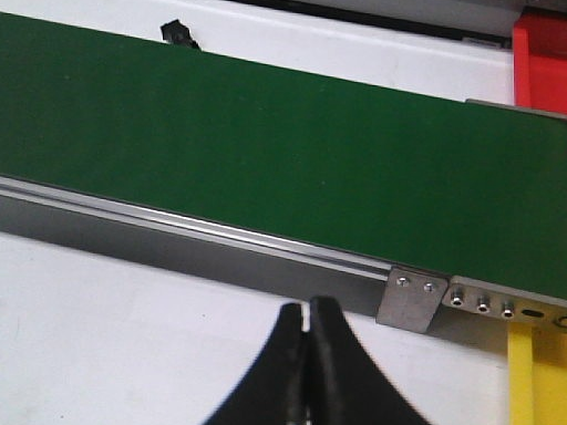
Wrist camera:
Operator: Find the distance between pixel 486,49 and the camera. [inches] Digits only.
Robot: 20.9
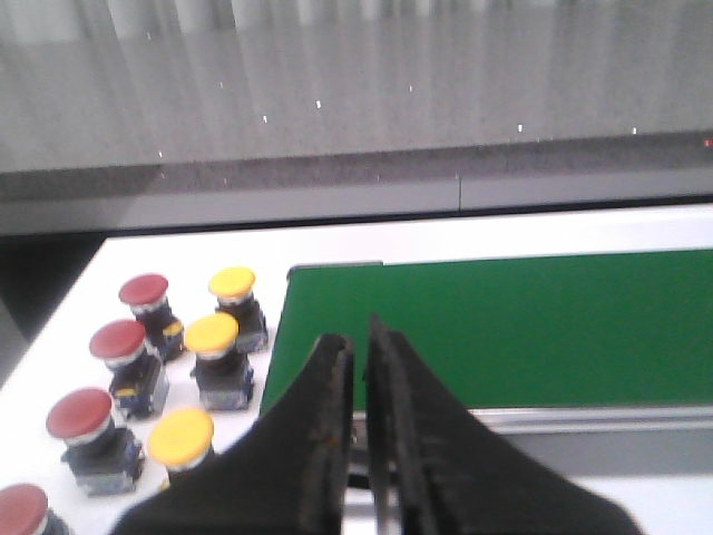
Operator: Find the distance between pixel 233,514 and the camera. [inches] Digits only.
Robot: 2.3
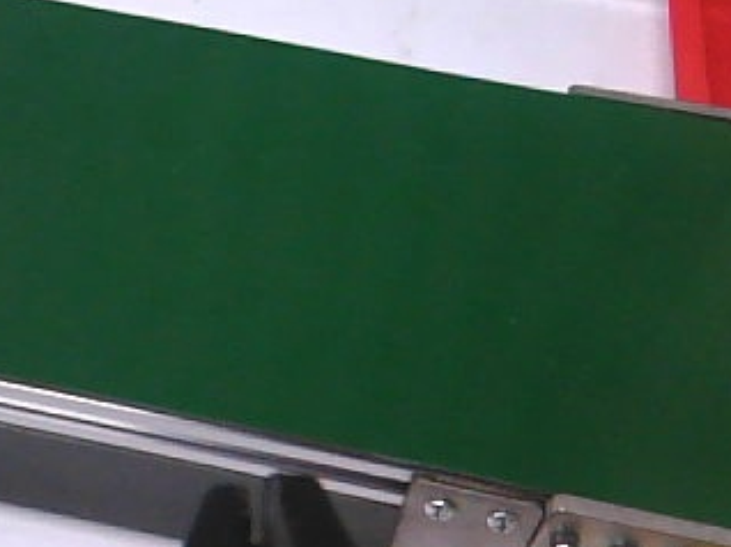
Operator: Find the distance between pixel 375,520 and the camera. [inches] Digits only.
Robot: 11.9
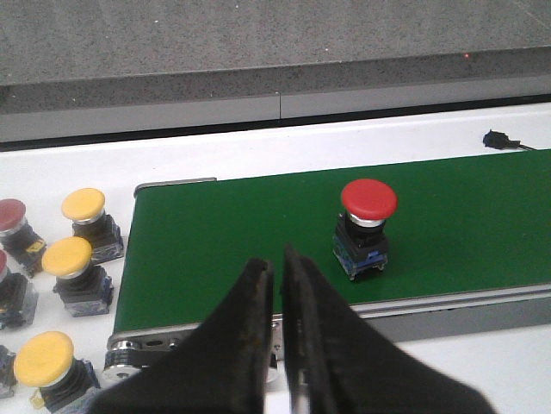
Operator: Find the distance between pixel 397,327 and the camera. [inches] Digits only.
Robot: 13.6
